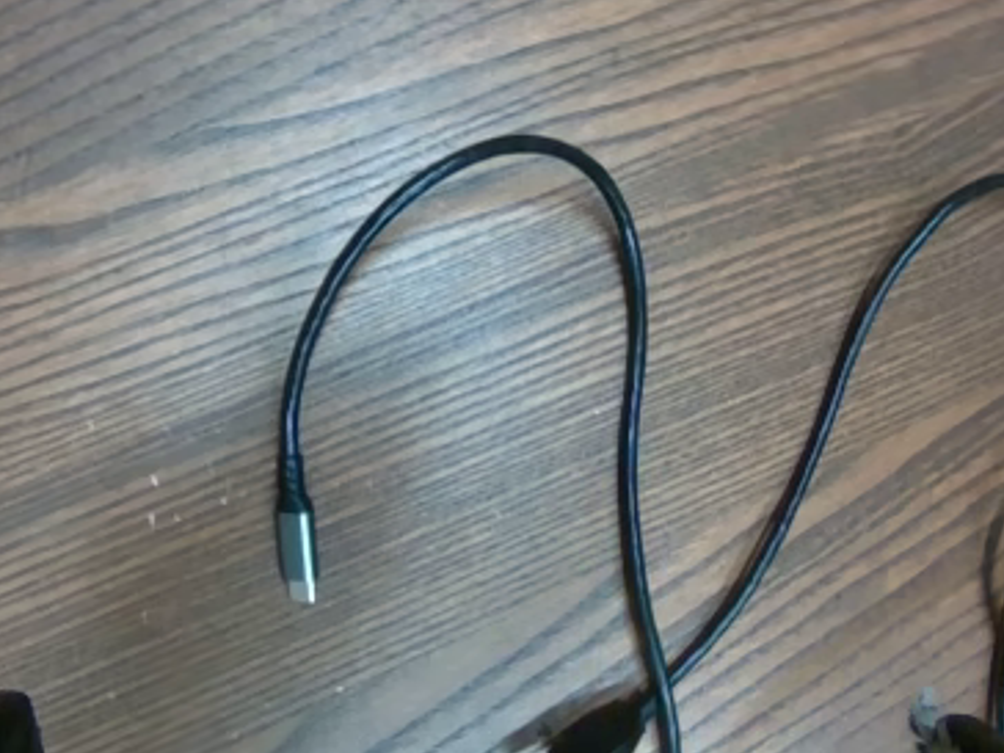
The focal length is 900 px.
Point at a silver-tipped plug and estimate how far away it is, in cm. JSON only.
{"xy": [299, 553], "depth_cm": 25.6}
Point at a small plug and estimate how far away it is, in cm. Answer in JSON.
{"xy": [591, 746], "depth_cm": 27.4}
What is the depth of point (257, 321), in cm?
25.4
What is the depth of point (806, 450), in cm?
28.4
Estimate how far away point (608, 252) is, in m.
0.270
